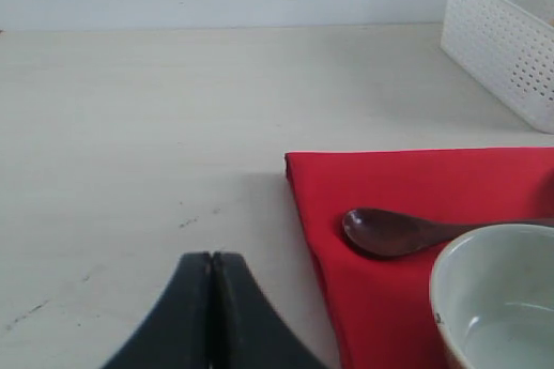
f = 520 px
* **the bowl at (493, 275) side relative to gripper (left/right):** Right.
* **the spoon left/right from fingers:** 115mm right.
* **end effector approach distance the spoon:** 207mm.
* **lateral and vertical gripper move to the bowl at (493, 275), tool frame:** 153mm right, 94mm down.
